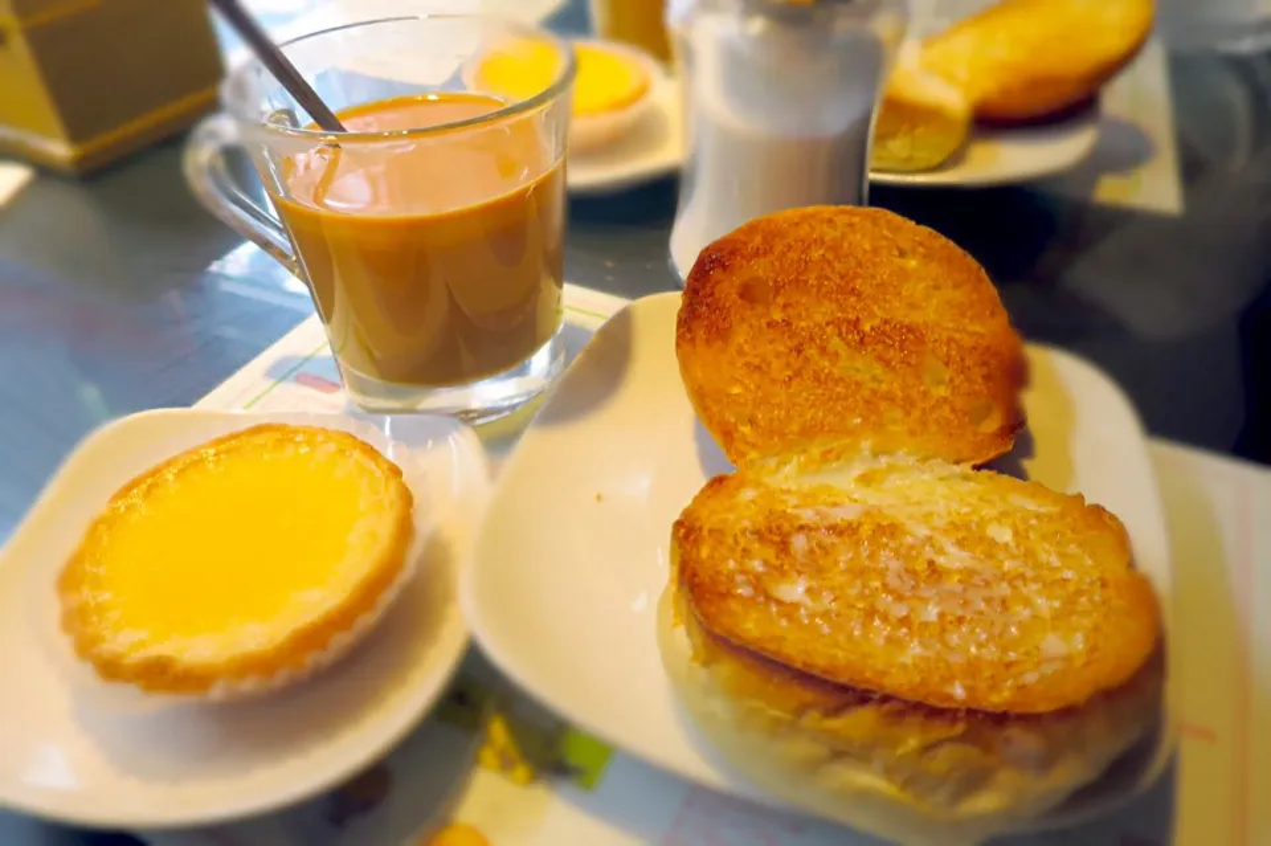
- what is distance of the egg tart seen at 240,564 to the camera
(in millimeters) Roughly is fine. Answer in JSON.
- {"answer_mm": 228}
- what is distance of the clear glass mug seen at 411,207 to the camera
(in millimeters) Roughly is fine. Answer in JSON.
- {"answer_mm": 268}
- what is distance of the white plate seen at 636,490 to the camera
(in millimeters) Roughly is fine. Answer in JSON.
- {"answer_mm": 267}
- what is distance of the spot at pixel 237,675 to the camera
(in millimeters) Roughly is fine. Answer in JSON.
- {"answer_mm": 211}
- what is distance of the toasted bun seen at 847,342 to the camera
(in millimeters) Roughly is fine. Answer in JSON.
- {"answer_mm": 275}
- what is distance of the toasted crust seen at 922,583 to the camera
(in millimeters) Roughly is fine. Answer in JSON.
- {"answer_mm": 222}
